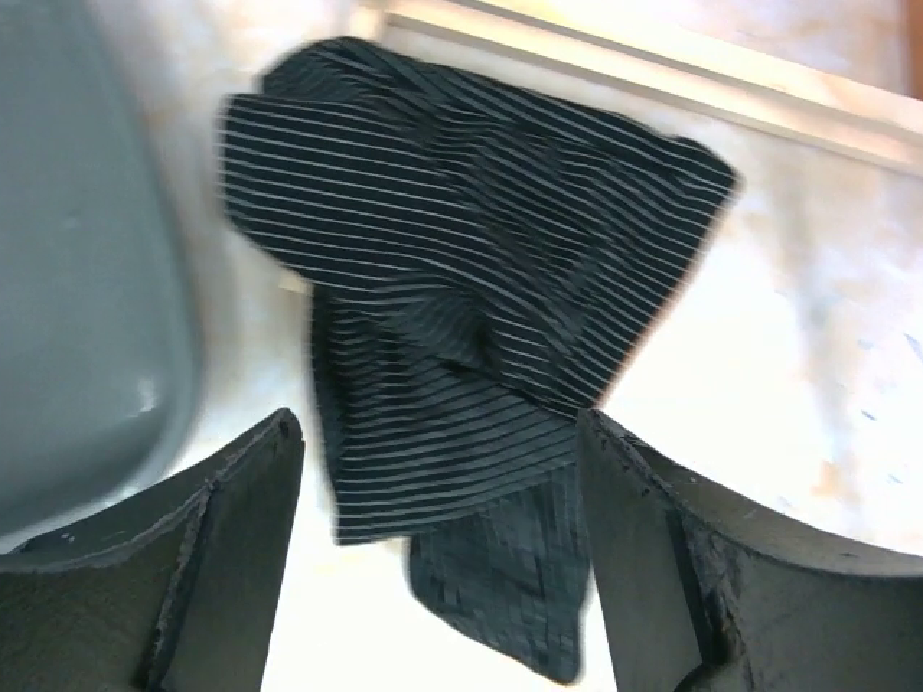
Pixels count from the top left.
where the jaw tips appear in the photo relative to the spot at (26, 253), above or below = below
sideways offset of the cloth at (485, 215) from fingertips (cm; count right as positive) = +1.7
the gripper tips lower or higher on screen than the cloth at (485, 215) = lower
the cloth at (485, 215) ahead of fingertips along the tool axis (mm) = 107
